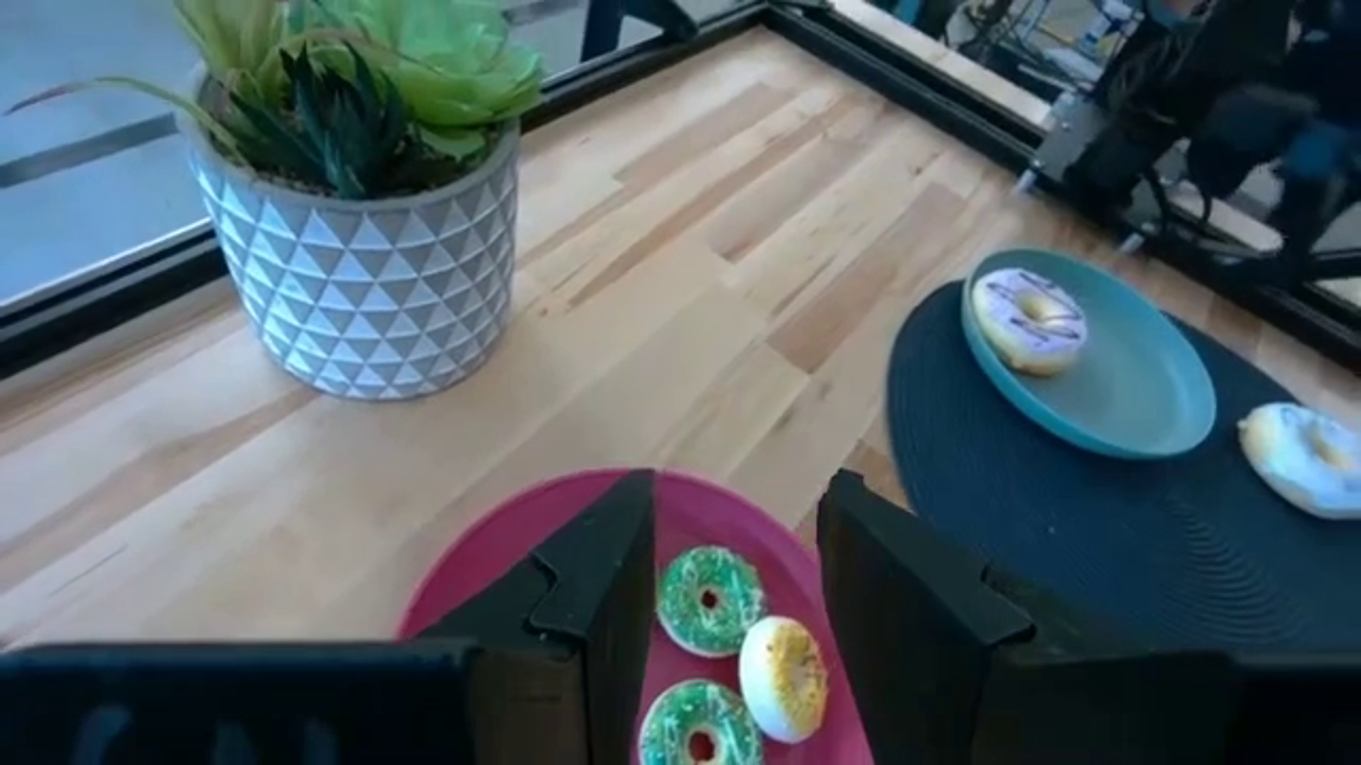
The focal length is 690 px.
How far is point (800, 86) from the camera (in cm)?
66.2
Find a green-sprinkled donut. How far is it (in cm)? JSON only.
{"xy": [711, 596], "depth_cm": 31.5}
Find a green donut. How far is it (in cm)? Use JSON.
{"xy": [696, 710], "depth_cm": 27.7}
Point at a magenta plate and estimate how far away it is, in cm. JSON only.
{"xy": [707, 517], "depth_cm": 33.5}
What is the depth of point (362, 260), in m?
0.272
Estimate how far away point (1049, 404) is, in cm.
45.9
